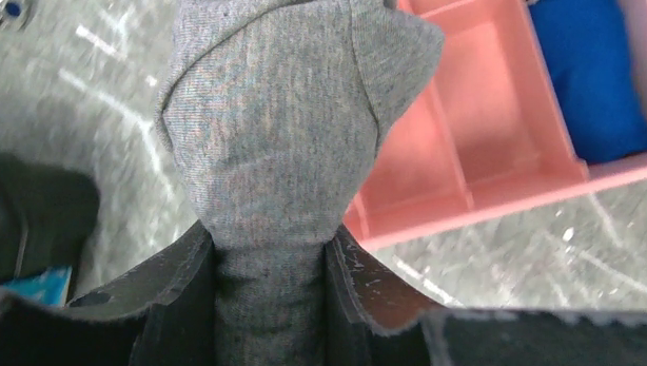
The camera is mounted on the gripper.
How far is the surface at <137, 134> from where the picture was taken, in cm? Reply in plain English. 36.7 centimeters or so.
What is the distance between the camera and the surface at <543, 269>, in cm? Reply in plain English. Close to 32.3 centimeters.
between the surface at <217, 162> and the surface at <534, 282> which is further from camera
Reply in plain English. The surface at <534, 282> is further.
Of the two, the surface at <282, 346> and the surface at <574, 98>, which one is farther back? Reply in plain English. The surface at <574, 98> sits farther back.
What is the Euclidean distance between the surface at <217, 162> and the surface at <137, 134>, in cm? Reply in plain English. Approximately 29.8 centimeters.
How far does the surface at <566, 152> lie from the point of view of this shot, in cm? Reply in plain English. About 25.7 centimeters from the camera.
